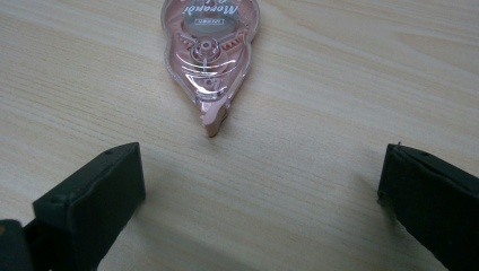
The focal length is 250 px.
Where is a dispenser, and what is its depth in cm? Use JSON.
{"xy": [208, 57], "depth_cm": 11.8}
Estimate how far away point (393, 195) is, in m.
0.08
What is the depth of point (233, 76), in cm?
11.6
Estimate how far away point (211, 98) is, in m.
0.11
